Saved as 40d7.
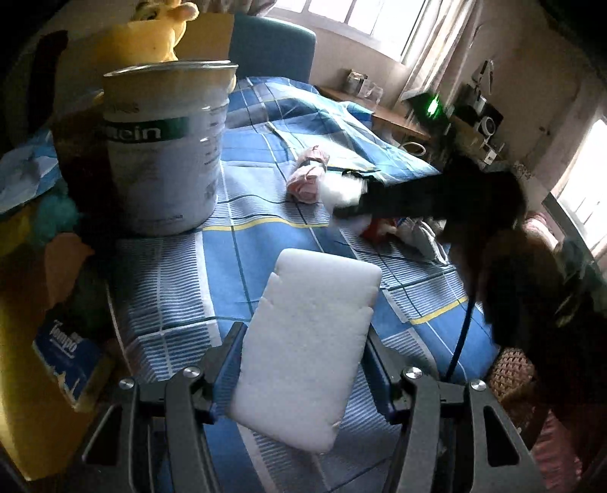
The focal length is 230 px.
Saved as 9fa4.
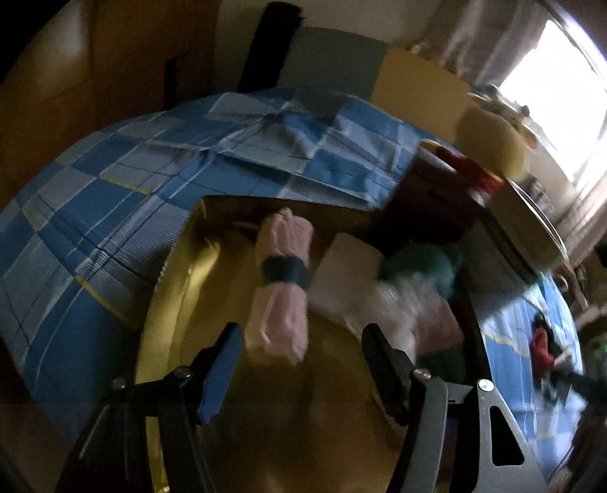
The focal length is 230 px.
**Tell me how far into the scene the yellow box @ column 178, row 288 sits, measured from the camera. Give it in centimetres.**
18.7 centimeters.

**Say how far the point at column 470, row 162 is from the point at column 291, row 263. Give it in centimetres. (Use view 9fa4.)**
29.7 centimeters.

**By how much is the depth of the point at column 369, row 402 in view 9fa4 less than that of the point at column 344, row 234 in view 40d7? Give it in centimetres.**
11.9 centimeters.

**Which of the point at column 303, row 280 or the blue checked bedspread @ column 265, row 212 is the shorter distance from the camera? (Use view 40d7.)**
The point at column 303, row 280.

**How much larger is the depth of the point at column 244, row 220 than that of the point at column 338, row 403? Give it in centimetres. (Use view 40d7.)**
17.3 centimeters.

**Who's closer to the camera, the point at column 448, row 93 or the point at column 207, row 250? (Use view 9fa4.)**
The point at column 207, row 250.

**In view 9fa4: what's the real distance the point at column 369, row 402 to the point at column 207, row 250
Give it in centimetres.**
21.9 centimeters.

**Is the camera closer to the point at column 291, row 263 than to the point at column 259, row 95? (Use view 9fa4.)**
Yes.

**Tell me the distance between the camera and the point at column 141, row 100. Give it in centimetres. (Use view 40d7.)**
10.5 centimeters.

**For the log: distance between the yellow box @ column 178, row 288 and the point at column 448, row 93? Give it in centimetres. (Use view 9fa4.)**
106.3 centimeters.

